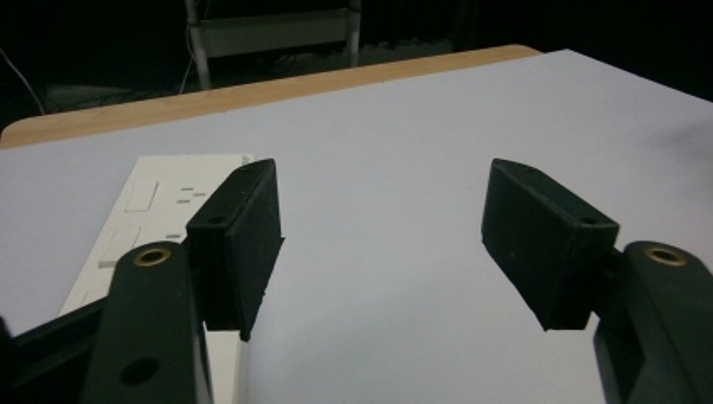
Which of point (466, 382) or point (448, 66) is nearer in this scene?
point (466, 382)

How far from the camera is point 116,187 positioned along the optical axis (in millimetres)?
285

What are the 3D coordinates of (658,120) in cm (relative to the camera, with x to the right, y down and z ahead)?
(38.0, -10.3, 45.6)

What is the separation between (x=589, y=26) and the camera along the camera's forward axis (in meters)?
1.155

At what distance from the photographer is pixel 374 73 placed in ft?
1.781

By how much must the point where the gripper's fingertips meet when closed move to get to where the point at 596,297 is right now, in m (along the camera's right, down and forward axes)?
(0.042, 0.018, -0.034)

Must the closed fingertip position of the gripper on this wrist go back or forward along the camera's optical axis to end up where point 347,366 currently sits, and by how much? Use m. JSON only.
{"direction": "forward", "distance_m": 0.082}

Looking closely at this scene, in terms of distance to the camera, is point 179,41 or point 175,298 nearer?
point 175,298

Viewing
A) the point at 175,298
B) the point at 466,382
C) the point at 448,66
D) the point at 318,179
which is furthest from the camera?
the point at 448,66

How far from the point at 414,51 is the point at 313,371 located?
2438 millimetres

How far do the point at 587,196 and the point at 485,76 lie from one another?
0.911ft

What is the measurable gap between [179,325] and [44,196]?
0.295 m

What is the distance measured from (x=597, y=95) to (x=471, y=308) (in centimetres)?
44.7

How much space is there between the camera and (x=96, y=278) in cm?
19.0

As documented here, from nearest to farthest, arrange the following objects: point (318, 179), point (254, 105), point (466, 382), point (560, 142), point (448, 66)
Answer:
point (466, 382)
point (318, 179)
point (560, 142)
point (254, 105)
point (448, 66)

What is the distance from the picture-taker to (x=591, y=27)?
3.779 ft

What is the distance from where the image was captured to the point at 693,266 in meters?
0.067

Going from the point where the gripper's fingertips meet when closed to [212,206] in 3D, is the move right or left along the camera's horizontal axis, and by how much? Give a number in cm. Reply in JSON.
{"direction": "left", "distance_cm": 4.2}

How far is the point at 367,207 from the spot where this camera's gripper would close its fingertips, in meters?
0.181

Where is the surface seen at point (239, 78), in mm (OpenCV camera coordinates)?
(-598, -634, 1860)

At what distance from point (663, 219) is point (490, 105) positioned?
225 millimetres

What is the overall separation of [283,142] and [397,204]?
135mm

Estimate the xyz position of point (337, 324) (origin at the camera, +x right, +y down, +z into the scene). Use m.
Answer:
(-0.011, 0.071, 0.212)

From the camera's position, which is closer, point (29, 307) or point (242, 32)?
point (29, 307)

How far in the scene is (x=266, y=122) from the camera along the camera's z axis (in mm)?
384

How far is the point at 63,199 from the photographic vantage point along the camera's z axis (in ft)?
0.882

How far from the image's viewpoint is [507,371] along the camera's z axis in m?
0.197
